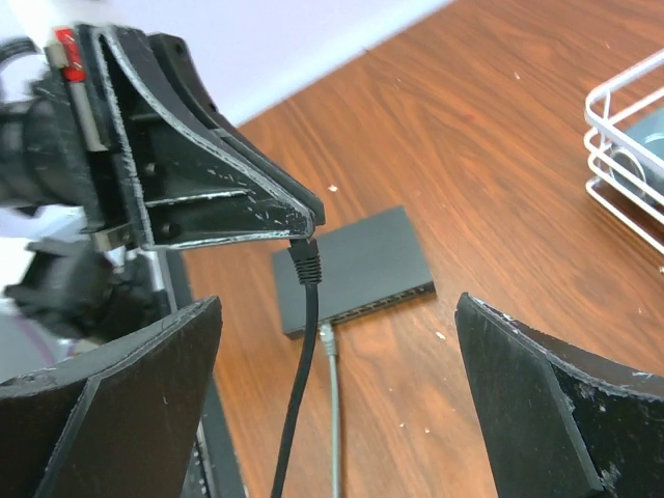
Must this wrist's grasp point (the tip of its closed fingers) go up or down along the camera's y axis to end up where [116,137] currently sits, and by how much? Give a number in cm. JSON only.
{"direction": "up", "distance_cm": 6.9}

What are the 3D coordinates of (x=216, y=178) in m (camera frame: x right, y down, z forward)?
(-0.057, -0.035, 0.188)

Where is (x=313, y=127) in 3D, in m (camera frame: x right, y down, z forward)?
(-0.038, -0.185, 0.589)

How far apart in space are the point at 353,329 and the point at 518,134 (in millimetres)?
297

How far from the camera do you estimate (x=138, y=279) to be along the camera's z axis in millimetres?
525

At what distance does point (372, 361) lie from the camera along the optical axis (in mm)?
393

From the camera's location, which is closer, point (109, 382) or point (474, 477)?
point (109, 382)

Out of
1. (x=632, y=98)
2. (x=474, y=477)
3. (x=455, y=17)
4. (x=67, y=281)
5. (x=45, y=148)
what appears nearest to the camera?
(x=45, y=148)

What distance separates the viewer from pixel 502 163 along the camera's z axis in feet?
1.510

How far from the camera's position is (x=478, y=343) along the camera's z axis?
125 millimetres

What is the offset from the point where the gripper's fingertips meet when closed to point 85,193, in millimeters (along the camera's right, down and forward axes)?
(-112, -46, 31)

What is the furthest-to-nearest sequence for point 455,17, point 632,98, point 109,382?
point 455,17 > point 632,98 > point 109,382

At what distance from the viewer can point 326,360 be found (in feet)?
1.335

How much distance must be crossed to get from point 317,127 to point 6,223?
478 mm

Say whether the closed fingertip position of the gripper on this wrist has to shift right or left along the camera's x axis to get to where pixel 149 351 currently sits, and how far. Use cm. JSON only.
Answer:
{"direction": "left", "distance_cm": 4.3}

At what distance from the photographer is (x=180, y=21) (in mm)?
538

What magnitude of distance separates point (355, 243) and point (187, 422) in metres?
0.330

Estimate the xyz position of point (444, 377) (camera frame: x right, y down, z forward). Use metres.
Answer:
(0.094, 0.109, 0.365)

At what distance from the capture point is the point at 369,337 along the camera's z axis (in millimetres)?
406

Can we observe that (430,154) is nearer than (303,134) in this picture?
Yes

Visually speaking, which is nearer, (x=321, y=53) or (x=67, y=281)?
(x=67, y=281)

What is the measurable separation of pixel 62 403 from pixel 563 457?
0.292 ft

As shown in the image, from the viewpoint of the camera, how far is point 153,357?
9.5 cm

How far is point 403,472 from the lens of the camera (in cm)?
33.8

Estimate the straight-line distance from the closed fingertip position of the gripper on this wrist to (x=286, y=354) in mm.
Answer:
292

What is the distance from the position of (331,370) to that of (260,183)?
0.252m

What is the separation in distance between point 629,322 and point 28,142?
1.429 feet
